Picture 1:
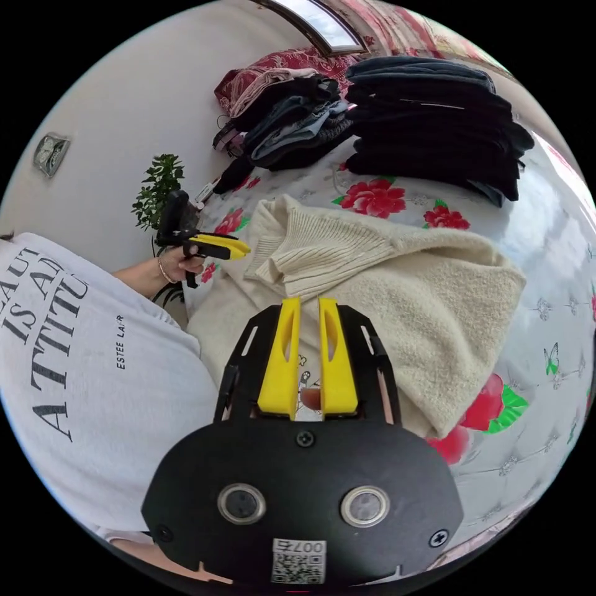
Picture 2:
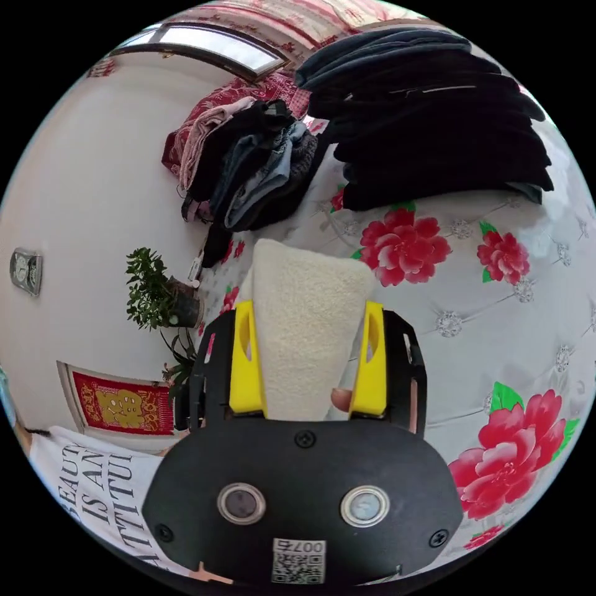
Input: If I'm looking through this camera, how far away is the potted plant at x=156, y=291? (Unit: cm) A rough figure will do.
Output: I'd estimate 81 cm.
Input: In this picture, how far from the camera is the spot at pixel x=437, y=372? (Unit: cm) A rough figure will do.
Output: Approximately 18 cm.
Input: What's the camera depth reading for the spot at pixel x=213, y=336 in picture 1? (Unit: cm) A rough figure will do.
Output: The camera is 47 cm from the spot at pixel x=213, y=336 in picture 1.
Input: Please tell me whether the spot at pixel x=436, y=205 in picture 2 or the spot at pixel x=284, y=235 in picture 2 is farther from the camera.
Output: The spot at pixel x=284, y=235 in picture 2 is further.
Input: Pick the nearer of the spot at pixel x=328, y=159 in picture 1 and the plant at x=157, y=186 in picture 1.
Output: I'd say the spot at pixel x=328, y=159 in picture 1.
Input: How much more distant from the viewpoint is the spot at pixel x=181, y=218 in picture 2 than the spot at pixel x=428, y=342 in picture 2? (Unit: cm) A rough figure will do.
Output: My estimate is 97 cm.
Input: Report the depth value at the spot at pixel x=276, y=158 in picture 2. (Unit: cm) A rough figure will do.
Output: 36 cm.
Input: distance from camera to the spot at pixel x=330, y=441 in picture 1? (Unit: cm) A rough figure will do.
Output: I'd say 4 cm.
